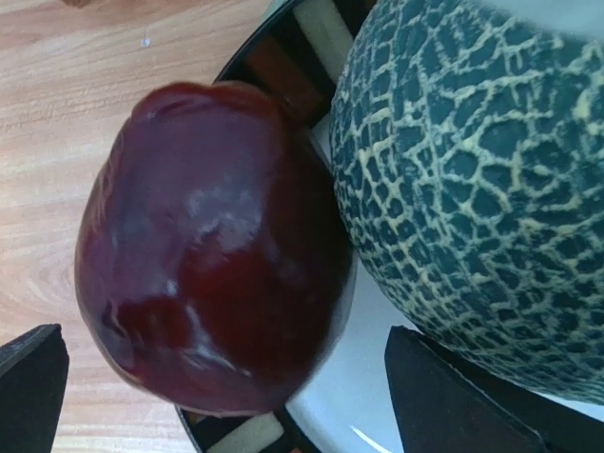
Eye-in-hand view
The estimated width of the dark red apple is 0.06 metres.
